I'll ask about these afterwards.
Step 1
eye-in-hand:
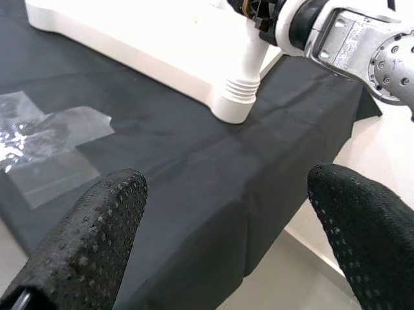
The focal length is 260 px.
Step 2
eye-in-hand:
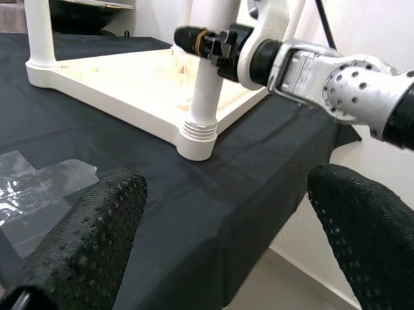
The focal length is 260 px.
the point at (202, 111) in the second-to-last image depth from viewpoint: 34 centimetres
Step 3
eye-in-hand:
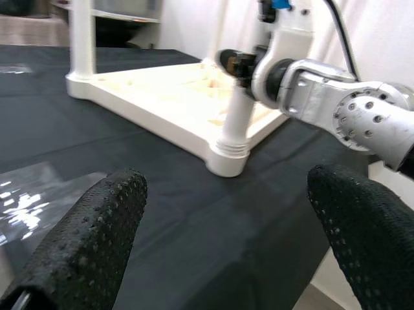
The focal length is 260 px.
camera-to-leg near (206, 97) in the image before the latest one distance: 33 centimetres
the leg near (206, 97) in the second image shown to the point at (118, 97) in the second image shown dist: 18 centimetres
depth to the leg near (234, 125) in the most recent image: 34 centimetres
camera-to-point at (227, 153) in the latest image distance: 35 centimetres
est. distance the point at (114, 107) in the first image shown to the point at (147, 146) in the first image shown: 7 centimetres
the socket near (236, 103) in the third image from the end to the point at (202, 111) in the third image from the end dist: 5 centimetres
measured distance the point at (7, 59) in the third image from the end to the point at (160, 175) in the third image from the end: 25 centimetres
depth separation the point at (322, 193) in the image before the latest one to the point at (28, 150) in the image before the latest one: 22 centimetres
